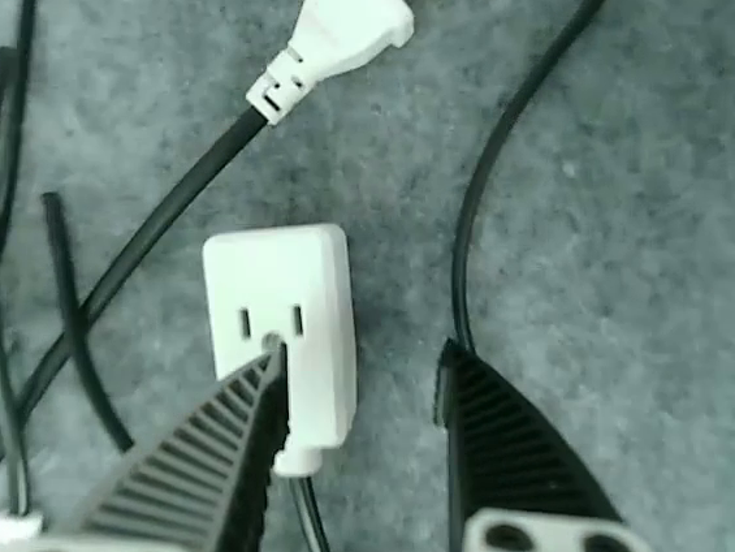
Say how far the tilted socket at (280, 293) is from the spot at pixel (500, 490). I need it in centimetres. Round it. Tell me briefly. Roughly 6 centimetres.
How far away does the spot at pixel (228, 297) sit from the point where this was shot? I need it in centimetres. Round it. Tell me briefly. Roughly 13 centimetres.
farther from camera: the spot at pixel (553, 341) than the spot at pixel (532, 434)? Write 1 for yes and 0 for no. 1
